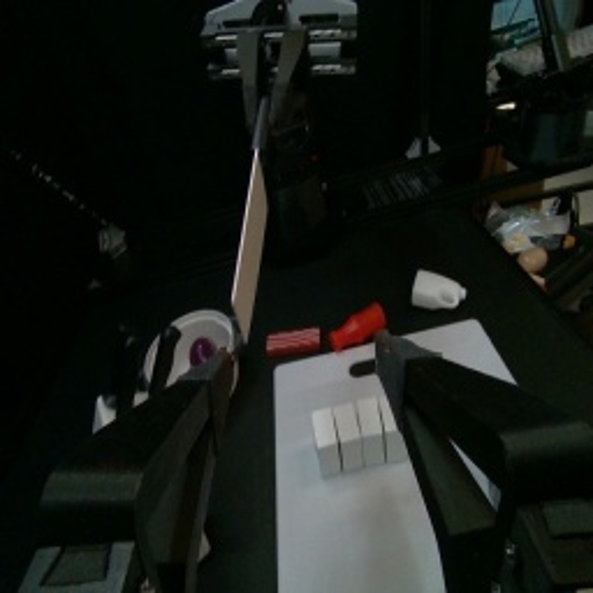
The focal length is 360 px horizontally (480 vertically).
What is the depth value of the surface at [485, 288]? Answer in cm. 52.0cm
Could you check which is nearer to the camera, the surface at [281, 573] or the surface at [66, 181]? the surface at [281, 573]
Which is the more faraway one, the surface at [506, 75] or the surface at [533, 114]? the surface at [506, 75]
Q: distance between the surface at [485, 288] and the surface at [506, 75]? Answer in cm. 65.4cm
Between the surface at [533, 114] and the surface at [281, 573], what's the distance? Answer in cm. 74.6cm
What's the distance to the surface at [343, 408] from the camera position? Answer in cm. 37.0cm
